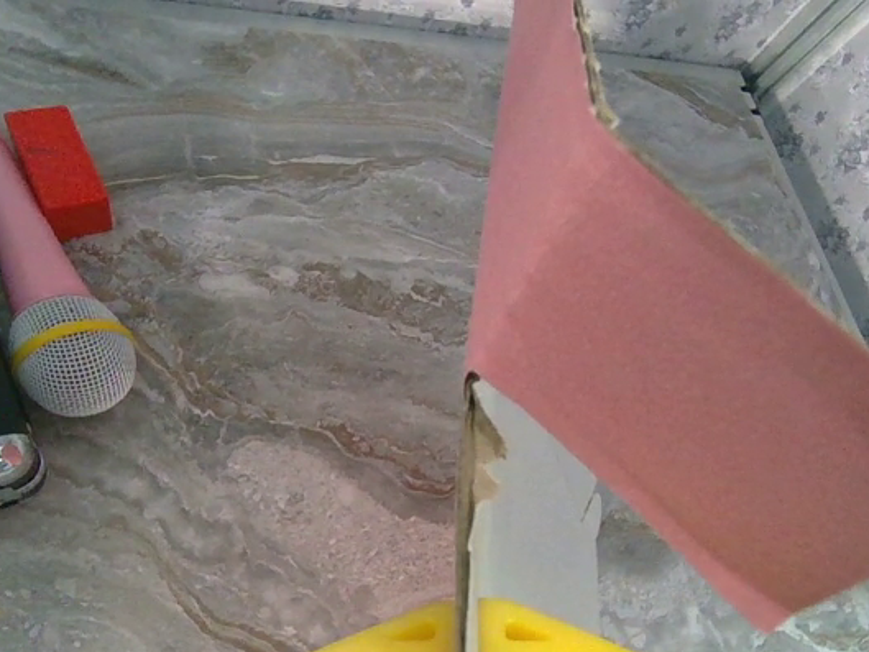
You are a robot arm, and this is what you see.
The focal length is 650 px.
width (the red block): 0.032 meters
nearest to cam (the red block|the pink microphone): The pink microphone
